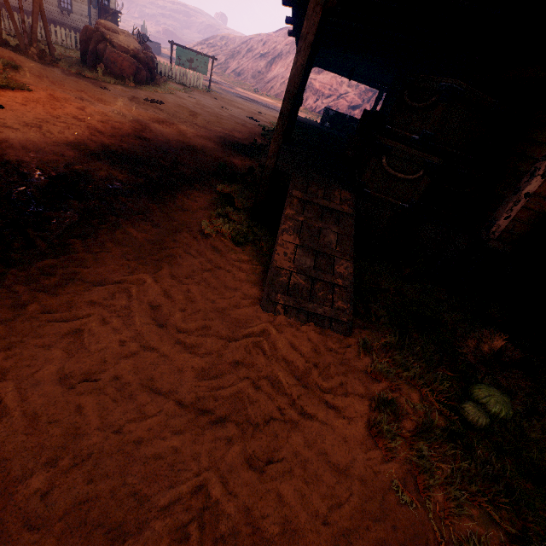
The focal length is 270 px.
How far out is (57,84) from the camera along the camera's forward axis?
8852 mm

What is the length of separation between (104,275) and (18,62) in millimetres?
11114

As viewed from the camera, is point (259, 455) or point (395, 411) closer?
point (259, 455)

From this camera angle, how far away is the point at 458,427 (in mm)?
2510

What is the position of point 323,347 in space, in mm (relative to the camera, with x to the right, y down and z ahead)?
(527, 775, 2834)

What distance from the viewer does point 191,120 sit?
10.5 m

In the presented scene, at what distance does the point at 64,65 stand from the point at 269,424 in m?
16.5

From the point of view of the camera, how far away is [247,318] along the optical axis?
2873mm

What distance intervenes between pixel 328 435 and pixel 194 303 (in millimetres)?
1712

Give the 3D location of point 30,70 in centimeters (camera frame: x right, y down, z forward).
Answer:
(-783, -653, 880)

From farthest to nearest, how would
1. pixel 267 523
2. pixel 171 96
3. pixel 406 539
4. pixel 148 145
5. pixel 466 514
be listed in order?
pixel 171 96 > pixel 148 145 > pixel 466 514 > pixel 406 539 > pixel 267 523

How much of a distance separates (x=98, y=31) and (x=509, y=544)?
65.7ft

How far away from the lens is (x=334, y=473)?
6.28ft

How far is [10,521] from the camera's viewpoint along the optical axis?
1312mm

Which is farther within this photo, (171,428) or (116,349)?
(116,349)

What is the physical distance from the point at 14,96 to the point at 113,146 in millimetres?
3202

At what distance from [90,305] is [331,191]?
3.55 m

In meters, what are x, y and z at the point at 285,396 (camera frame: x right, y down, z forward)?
(0.10, 1.02, 2.27)

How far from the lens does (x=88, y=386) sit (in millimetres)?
1868

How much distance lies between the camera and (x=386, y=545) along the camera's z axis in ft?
5.46

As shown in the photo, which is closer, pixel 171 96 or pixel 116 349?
pixel 116 349

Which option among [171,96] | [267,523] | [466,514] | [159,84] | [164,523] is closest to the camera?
[164,523]

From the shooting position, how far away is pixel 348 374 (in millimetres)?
2656
